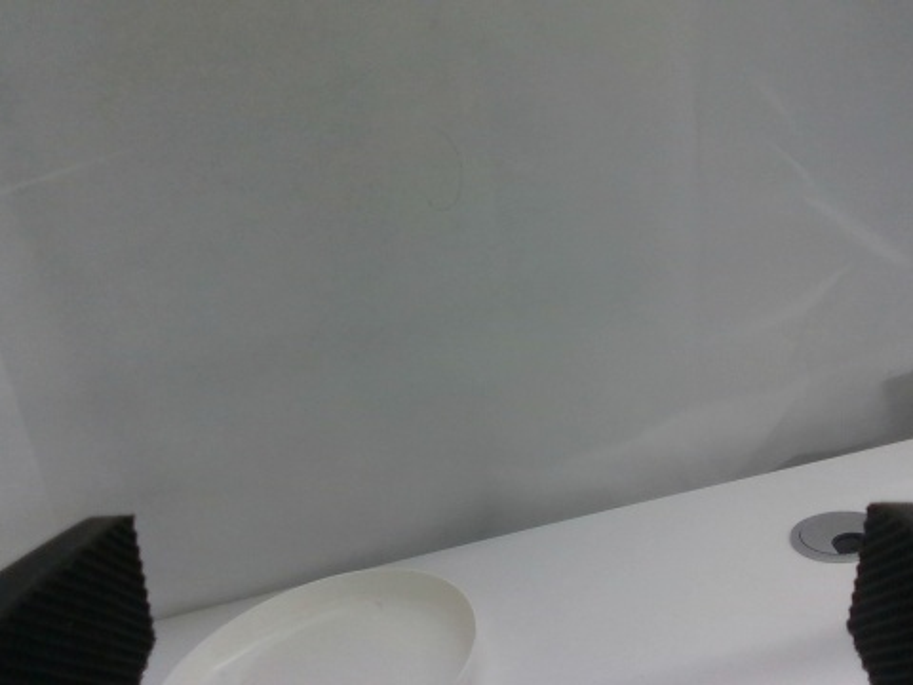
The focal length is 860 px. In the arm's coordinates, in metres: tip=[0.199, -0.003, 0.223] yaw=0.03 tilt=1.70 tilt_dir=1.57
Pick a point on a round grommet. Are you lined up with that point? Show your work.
Round grommet: pixel (834, 539)
Going straight down, the gripper lands: below the picture
Gap right in the picture ≈ 0.165 m
Gap up in the picture ≈ 0.363 m
Picture right, in the arm's axes = (cos(yaw), sin(yaw)) = (cos(0.03), sin(0.03)) = (1.000, 0.030)
Picture up, in the arm's axes = (-sin(yaw), cos(yaw)) = (-0.030, 1.000)
Move = gap right · picture right + gap up · picture up = 0.165 · (1.000, 0.030) + 0.363 · (-0.030, 1.000) = (0.154, 0.368) m
Target = tip + move = (0.199, -0.003) + (0.154, 0.368) = (0.353, 0.365) m
Distance to move = √(0.154² + 0.368²) = 0.399 m
Lined up (within 0.02 m)? 0.399 ≥ 0.02, so no
